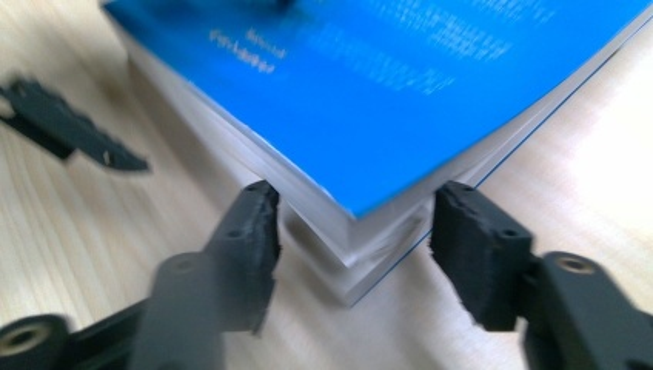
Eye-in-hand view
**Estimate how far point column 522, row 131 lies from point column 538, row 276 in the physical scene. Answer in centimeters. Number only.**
9.8

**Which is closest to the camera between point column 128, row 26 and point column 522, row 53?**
point column 522, row 53

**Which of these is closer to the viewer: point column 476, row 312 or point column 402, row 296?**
point column 476, row 312

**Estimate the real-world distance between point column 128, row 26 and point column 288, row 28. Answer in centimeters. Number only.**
6.7

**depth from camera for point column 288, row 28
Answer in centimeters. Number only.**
12.7

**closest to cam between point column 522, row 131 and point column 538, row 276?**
point column 538, row 276

